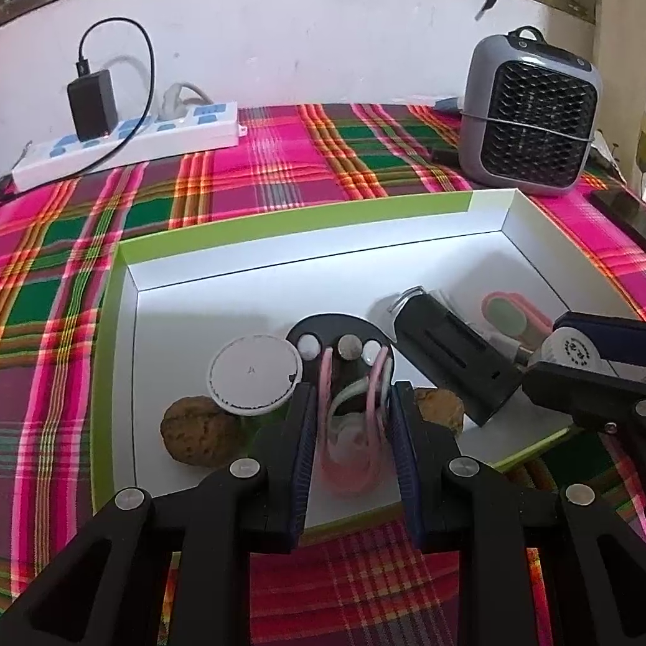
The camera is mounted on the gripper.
If someone blew on the black charger from the side facing the middle of the photo, which way would it drift in the image, right or left?
(A) right
(B) left
Answer: (B)
If a cursor that belongs on the grey mini heater sat on the white round lid instead, which way would it be off, right or left?
(A) left
(B) right
Answer: (A)
If a text caption were centered exactly between the white round lid and the grey mini heater, on which side of the caption would the grey mini heater be: right or left?
(A) right
(B) left
Answer: (A)
The arm sets a ruler down so it separates the walnut from the black key fob. Which side of the ruler is the walnut on in the image, right or left?
(A) right
(B) left
Answer: (B)
Between saying the black charger is on the photo's right and saying it is on the photo's left, which is the mistake, the first or the second?
(A) the second
(B) the first
Answer: (B)
To make 'the walnut is ___ the camera than the grey mini heater' false, which would you put in the blank, closer to or farther from?
(A) closer to
(B) farther from
Answer: (B)
